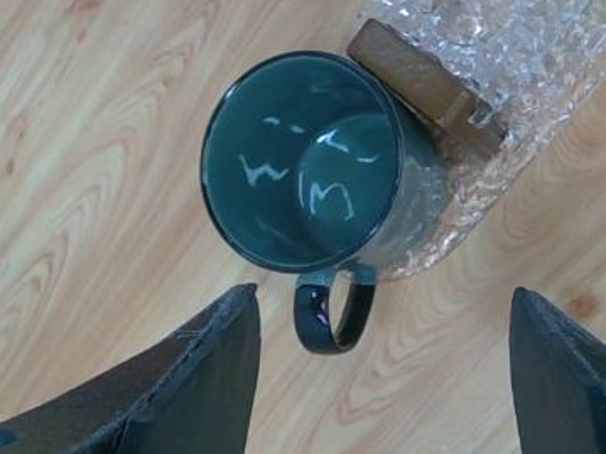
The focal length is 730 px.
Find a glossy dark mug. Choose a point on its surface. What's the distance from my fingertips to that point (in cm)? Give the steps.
Where the fingertips would meet: at (382, 300), depth: about 14.9 cm
Glossy dark mug: at (324, 164), depth: about 37.5 cm
Ahead = object depth - fingertip depth = 37.5 - 14.9 = 22.6 cm
Right of the fingertips: about -3.2 cm
Down from the fingertips: about -4.3 cm
Total distance = sqrt(ahead^2 + right^2 + down^2) = sqrt(22.6^2 + (-3.2)^2 + (-4.3)^2) = 23.2 cm
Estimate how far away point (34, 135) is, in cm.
46.1
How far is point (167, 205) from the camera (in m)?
0.42
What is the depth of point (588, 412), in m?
0.09
